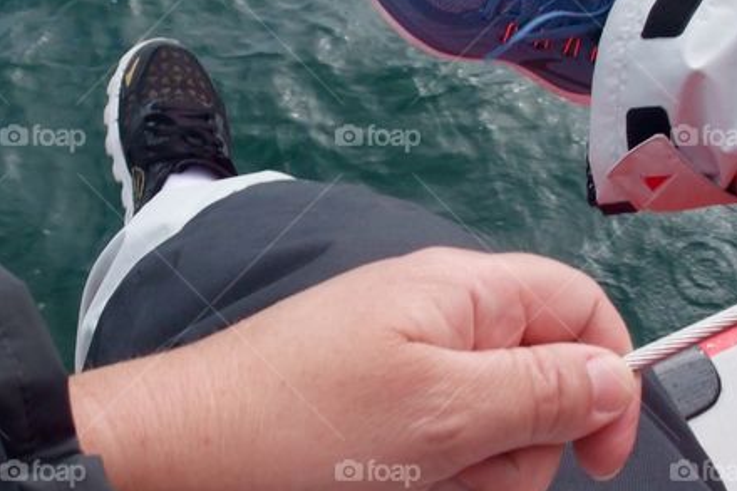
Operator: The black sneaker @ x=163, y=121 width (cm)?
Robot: About 9.2 centimetres
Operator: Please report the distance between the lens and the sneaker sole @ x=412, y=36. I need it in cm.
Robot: About 94.5 centimetres
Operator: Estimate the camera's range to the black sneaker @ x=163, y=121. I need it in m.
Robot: About 0.902 metres
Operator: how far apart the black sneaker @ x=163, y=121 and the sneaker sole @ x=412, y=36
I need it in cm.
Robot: About 20.6 centimetres
